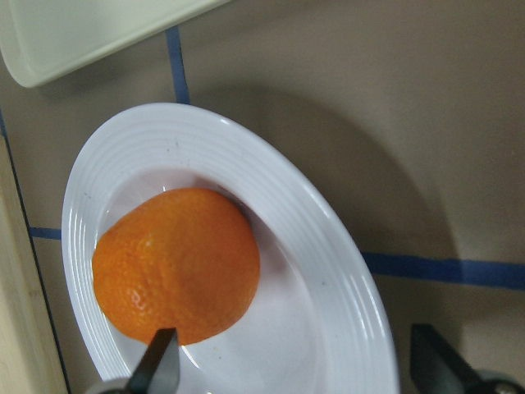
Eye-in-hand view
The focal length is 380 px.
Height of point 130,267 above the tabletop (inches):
2.6
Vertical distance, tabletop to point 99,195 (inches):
1.1
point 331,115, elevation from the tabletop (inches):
0.0
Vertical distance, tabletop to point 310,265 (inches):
1.1
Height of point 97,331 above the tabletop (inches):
1.1
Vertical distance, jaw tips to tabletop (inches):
1.2
